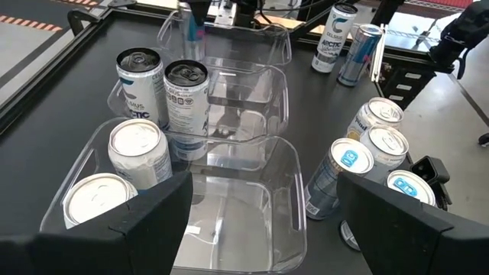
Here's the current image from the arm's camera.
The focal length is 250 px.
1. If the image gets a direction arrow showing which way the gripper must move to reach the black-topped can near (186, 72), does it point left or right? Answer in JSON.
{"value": "left"}
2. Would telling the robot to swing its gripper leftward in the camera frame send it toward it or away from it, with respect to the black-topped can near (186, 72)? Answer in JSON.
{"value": "toward it"}
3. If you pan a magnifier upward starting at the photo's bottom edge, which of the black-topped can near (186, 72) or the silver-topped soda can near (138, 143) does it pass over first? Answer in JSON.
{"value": "the silver-topped soda can"}
